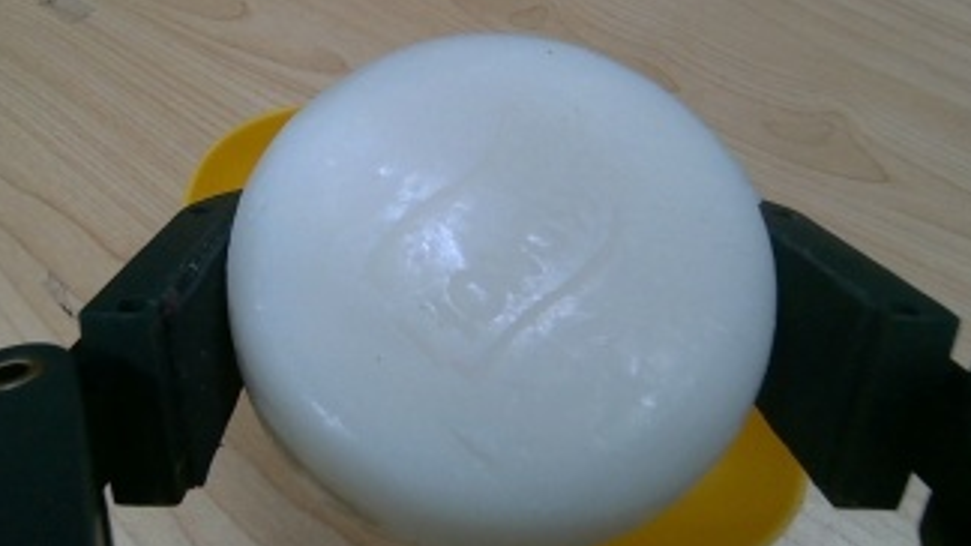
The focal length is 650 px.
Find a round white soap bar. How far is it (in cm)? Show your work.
Pixel: (501, 256)
Edge pixels: (310, 103), (687, 481)
Apparent size = sqrt((687 - 310)**2 + (481 - 103)**2) = 534 px
True size ~ 6.3 cm
Distance = focal length * true size / apparent size = 650 * 6.3 / 534 = 7.7 cm
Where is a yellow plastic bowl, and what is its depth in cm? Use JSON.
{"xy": [729, 517], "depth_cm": 10.4}
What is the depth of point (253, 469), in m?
0.160
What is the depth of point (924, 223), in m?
0.188
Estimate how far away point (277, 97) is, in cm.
22.1
